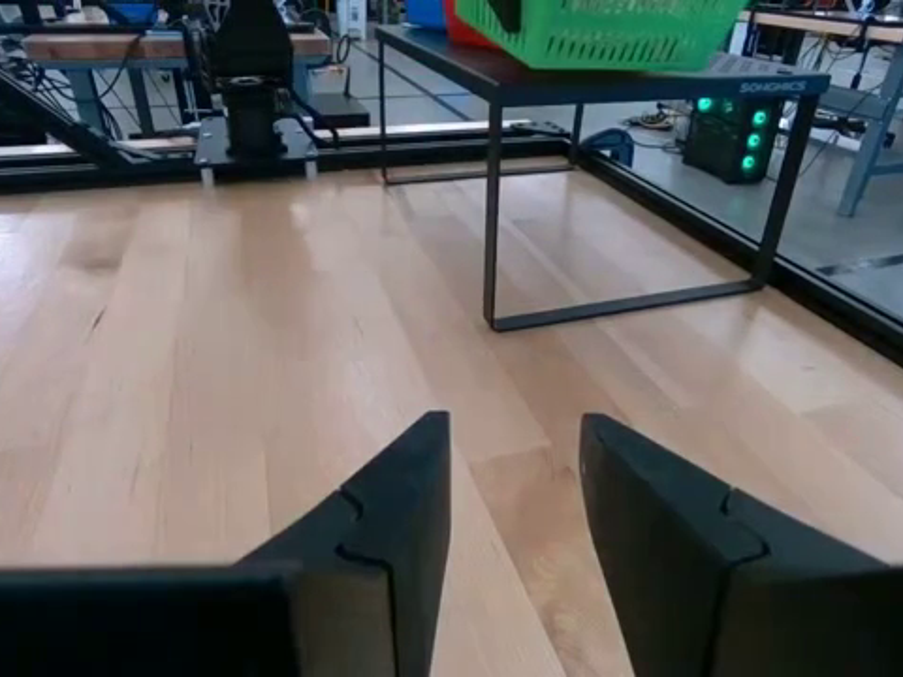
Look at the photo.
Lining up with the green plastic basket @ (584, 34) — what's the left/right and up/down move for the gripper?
Move 0.052 m right and 0.092 m up to align with the green plastic basket @ (584, 34).
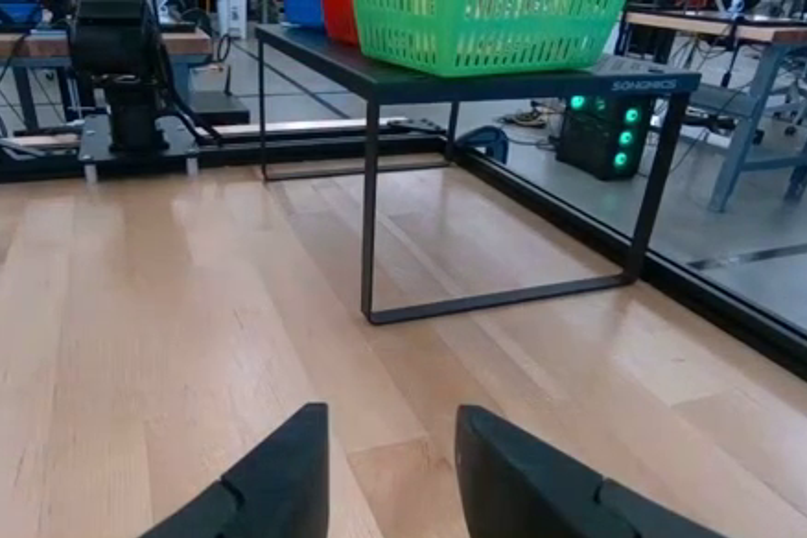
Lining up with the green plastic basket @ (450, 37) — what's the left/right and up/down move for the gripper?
Move 0.046 m right and 0.090 m up to align with the green plastic basket @ (450, 37).
